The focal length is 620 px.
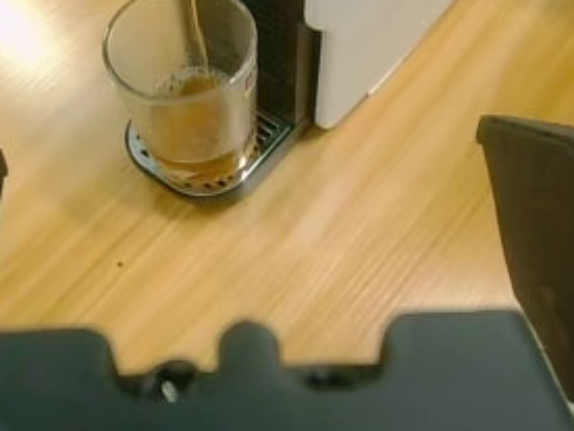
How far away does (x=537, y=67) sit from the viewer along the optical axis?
41.5cm

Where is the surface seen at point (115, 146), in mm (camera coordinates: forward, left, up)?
(382, 109, 43)

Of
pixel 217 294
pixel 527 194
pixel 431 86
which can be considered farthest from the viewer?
pixel 431 86

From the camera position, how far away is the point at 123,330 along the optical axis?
0.331 meters

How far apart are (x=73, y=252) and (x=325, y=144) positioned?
16.5 centimetres

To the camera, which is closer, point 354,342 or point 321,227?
point 354,342

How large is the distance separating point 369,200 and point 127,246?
14.4cm

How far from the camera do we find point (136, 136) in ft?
1.167

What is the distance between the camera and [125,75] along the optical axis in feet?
0.972

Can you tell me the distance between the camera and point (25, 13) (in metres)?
0.431

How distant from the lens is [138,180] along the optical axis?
1.220 ft

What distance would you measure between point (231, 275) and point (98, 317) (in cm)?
7.7

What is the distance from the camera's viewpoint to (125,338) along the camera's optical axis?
32.9 cm

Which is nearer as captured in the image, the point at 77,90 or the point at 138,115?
the point at 138,115

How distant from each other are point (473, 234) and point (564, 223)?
27.3cm

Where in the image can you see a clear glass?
(181, 71)

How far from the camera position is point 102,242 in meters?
0.353

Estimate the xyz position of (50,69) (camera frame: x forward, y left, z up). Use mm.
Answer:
(409, 162, 100)
